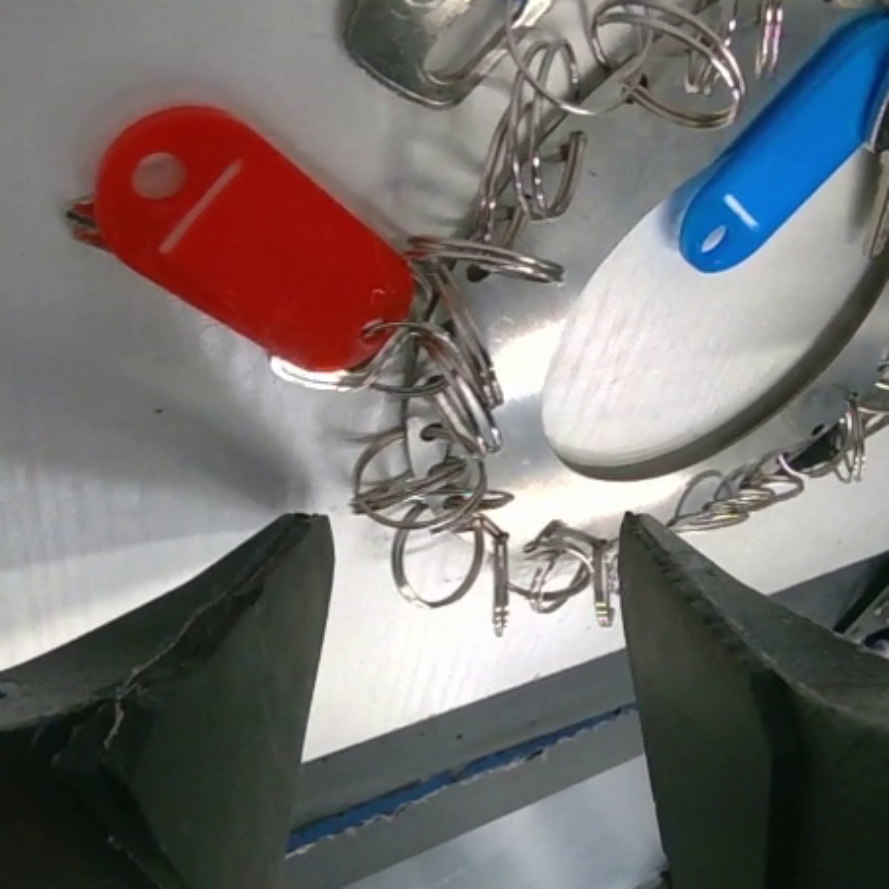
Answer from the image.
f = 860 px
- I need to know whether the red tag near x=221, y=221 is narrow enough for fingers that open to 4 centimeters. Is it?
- yes
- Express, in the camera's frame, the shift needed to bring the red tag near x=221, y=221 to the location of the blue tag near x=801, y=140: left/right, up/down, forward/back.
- right: 8.4 centimeters, up: 2.2 centimeters and forward: 3.7 centimeters
